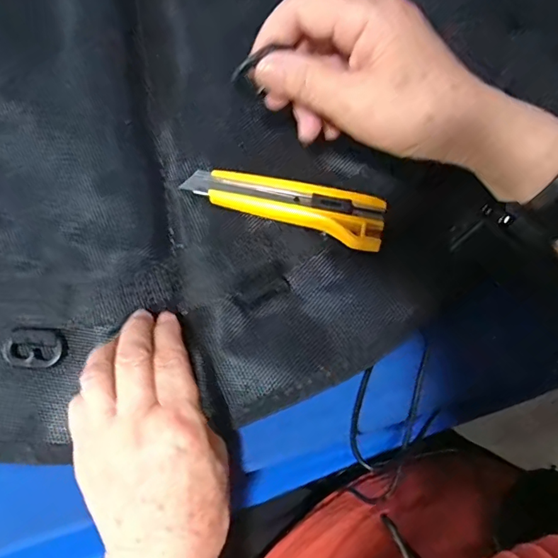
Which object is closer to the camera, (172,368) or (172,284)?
(172,368)

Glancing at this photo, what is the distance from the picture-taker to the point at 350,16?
256 millimetres

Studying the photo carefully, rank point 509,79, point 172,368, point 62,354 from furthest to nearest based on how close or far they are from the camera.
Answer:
point 509,79 → point 62,354 → point 172,368

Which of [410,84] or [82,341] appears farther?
[82,341]

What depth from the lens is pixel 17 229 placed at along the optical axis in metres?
0.347

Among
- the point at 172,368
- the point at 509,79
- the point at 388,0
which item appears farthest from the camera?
the point at 509,79

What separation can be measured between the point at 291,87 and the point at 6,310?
24.4 centimetres

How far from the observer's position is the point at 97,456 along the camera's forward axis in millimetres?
274

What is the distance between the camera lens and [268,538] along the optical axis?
38.8 centimetres

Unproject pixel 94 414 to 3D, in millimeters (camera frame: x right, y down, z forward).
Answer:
(-105, 77, 281)

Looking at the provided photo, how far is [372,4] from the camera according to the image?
252mm

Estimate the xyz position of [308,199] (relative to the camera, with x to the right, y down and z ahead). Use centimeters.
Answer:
(2.1, -5.7, 35.1)

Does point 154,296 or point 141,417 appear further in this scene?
point 154,296

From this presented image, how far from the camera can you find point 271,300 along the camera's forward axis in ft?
1.155

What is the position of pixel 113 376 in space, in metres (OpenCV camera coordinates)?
(-0.096, 0.057, 0.288)

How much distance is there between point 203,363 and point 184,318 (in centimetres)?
3.4

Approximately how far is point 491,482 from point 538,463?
86.3 centimetres

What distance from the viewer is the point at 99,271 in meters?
0.352

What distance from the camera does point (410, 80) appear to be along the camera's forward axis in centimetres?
25.4

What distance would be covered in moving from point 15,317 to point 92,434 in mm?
117

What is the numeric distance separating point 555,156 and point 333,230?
0.456 ft

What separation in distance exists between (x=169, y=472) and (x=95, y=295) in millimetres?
143

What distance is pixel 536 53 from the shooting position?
0.515m
